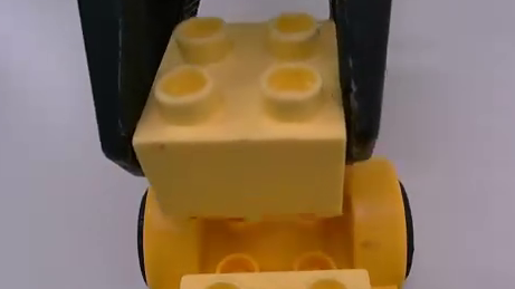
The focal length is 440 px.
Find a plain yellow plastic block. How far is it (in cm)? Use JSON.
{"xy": [240, 135], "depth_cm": 6.8}
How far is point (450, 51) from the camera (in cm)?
18.4
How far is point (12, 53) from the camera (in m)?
0.189
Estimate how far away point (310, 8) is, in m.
0.209
